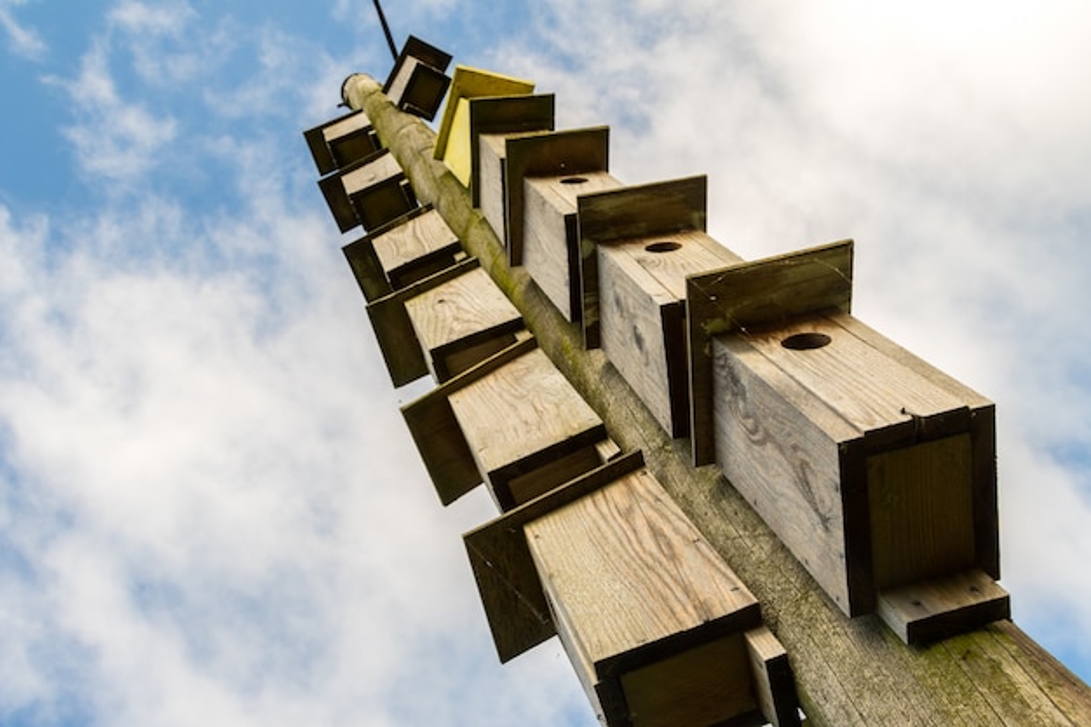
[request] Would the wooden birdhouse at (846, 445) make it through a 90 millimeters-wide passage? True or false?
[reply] False.
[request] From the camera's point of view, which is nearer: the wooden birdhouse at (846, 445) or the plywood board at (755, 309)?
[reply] The wooden birdhouse.
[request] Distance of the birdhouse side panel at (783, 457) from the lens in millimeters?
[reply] 836 millimeters.
